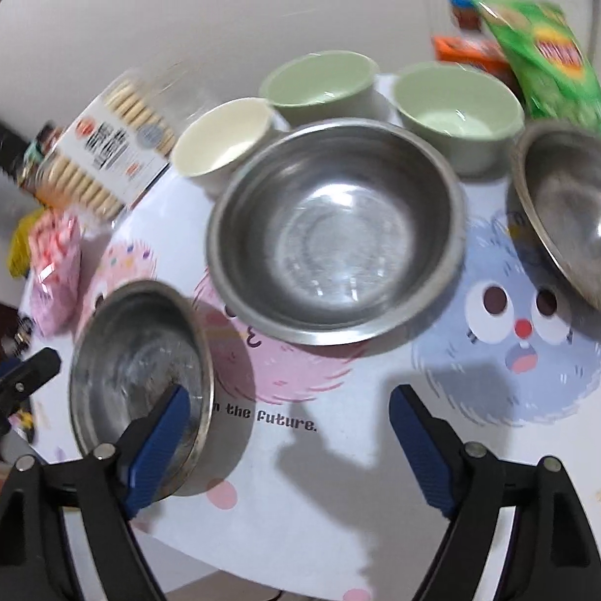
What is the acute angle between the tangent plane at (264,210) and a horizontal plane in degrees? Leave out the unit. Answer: 58
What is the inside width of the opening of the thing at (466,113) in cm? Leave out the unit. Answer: 10.7
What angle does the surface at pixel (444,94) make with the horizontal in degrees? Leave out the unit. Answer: 79
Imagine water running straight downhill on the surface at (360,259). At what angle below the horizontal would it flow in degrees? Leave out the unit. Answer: 1
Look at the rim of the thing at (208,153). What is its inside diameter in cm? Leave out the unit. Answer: 10.5
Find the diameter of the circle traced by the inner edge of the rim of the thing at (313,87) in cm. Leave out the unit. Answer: 10.9
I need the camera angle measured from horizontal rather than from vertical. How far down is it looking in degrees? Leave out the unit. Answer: 63
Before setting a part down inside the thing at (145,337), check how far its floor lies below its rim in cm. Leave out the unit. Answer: 5.0
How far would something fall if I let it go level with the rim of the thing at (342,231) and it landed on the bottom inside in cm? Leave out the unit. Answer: 5.1
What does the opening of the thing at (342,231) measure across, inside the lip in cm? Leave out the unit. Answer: 16.7
